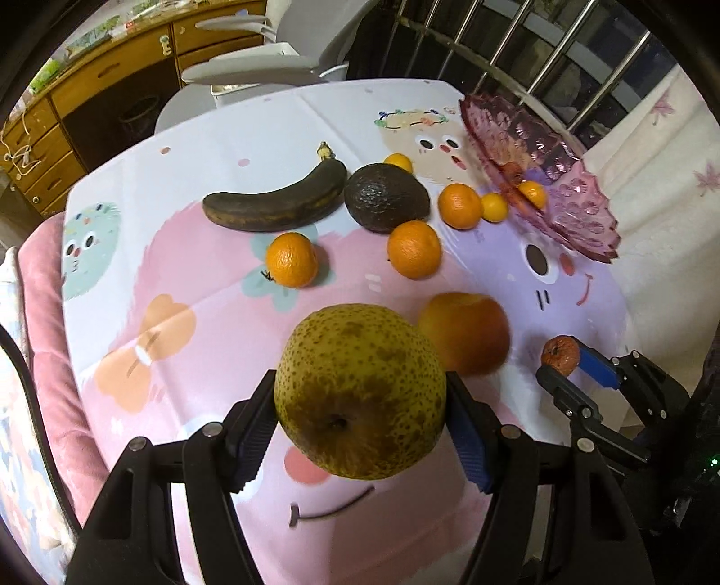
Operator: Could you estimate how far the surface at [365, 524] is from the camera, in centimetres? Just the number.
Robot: 16.0
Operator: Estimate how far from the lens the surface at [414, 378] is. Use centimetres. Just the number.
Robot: 8.6
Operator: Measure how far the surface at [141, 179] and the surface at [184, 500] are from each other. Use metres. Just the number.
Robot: 0.311
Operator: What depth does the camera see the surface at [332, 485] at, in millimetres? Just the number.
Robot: 166
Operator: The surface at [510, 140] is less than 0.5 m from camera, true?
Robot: yes
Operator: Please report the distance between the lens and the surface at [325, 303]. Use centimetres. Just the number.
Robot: 20.8
